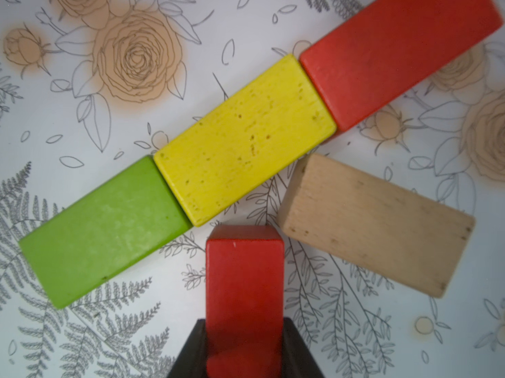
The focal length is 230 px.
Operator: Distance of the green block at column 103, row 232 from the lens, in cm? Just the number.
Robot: 8.6
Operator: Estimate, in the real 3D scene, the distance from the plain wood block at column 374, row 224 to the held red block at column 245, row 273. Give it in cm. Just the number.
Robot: 4.8
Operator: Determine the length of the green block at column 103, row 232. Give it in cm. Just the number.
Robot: 6.1
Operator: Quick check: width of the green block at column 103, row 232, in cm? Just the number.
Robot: 3.0
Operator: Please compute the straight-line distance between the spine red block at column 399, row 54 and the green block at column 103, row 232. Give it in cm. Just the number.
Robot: 11.9
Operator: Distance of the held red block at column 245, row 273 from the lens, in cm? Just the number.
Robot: 8.2
